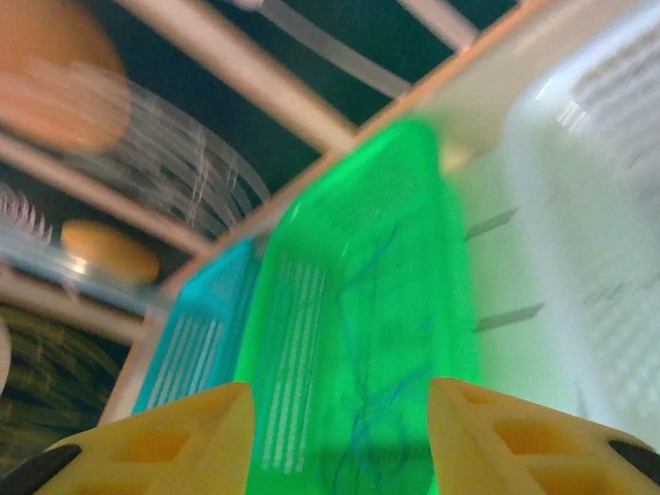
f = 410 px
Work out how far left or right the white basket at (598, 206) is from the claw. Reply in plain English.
Probably 17.9 cm to the right.
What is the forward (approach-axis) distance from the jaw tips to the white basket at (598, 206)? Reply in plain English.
19.1 cm along the approach axis.
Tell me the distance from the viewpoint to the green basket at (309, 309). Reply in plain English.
Around 49.7 cm.
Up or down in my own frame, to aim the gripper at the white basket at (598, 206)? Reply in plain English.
In the gripper's own frame, pointing straight at the white basket at (598, 206) requires the gripper to move down.
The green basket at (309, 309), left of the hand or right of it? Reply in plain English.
It's left for the green basket at (309, 309).
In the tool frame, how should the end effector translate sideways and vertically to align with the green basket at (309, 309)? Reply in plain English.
The gripper should go 2.7 cm to the left and 21.3 cm down.
